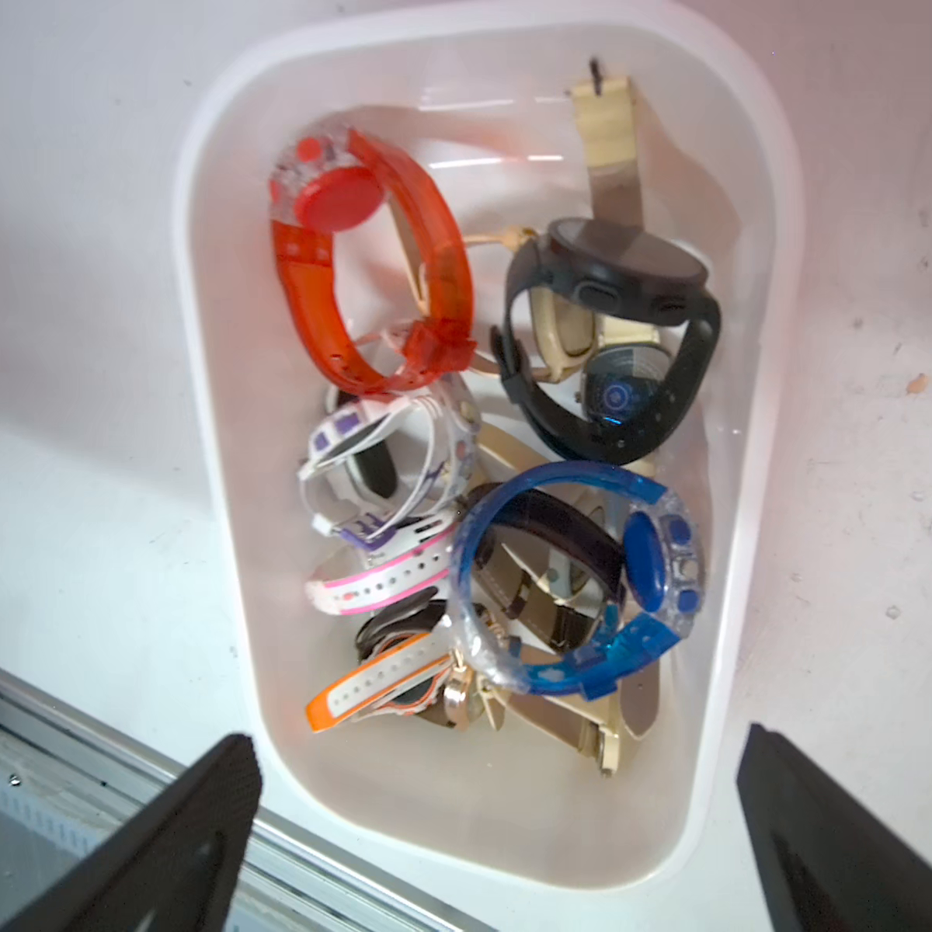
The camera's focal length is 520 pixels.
<question>Which one's nearer to the gripper jaws — the black watch at pixel [611, 266] or the orange watch at pixel [342, 169]?</question>
<answer>The black watch.</answer>
<question>Tool tip moves 30 mm along its heading. Still short of the blue watch at pixel [663, 565] afterwards? True or false?</question>
<answer>True.</answer>
<question>How far do I shift left or right to line up with the blue watch at pixel [663, 565]? [mm]</question>
<answer>44 mm right.</answer>
